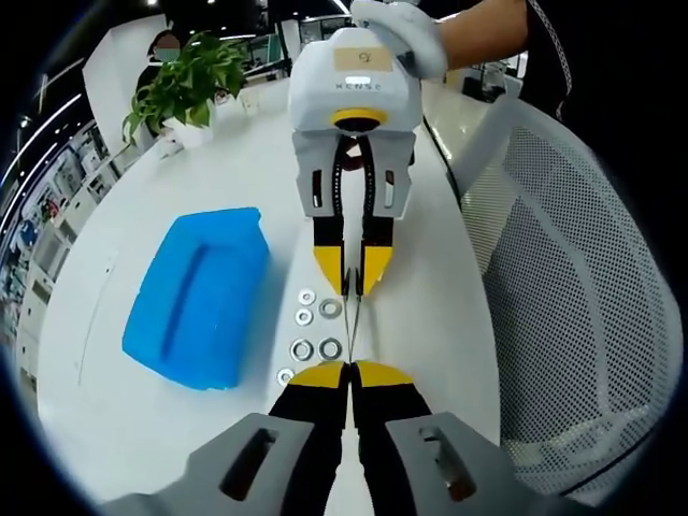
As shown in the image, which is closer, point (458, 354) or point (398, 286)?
point (458, 354)

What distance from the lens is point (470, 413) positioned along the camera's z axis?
12.7 cm

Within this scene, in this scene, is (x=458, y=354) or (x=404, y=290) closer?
(x=458, y=354)

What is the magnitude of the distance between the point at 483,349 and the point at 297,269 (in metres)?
0.189

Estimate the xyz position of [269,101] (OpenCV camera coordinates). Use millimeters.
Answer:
(-310, -622, 704)

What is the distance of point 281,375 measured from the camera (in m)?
0.160

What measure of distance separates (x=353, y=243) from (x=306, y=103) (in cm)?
16.6

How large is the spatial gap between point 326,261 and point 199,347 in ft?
0.489

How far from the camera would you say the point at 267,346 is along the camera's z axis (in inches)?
6.88

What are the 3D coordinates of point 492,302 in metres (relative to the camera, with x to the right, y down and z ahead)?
(0.179, 0.054, 0.235)

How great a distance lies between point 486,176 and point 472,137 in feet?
0.202

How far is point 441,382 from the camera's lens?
0.147 metres

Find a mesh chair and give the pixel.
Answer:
(570, 269)

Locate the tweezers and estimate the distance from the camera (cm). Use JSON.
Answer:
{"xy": [348, 321], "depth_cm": 18.5}

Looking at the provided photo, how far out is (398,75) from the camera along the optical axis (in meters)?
0.071

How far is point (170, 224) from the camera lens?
0.954 ft

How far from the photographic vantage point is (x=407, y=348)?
16.7 centimetres

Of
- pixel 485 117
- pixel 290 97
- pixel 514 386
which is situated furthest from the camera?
pixel 485 117

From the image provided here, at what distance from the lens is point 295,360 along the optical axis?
0.548 ft
